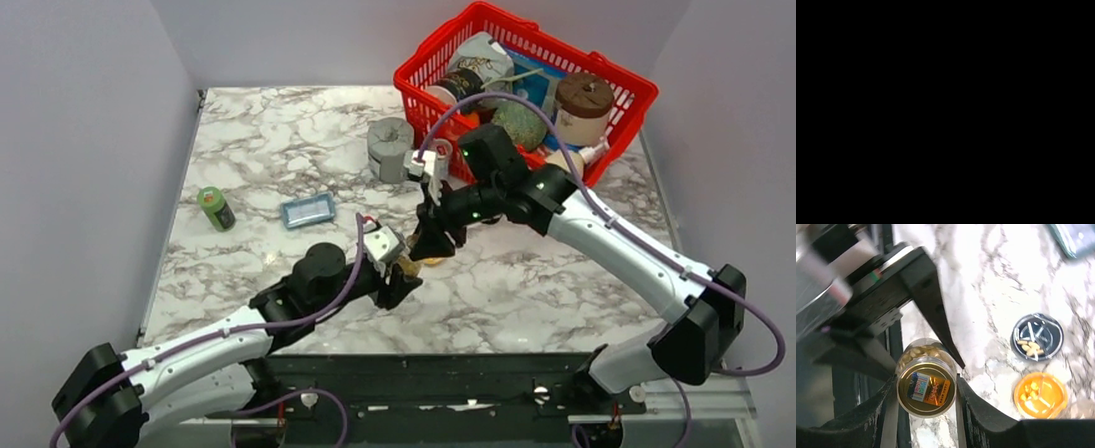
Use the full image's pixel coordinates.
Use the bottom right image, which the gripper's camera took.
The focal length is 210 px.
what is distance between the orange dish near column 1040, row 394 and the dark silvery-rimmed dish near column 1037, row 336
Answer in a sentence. The direct distance between the orange dish near column 1040, row 394 and the dark silvery-rimmed dish near column 1037, row 336 works out to 0.090 m.
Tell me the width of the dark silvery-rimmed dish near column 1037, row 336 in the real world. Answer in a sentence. The dark silvery-rimmed dish near column 1037, row 336 is roughly 0.076 m across.
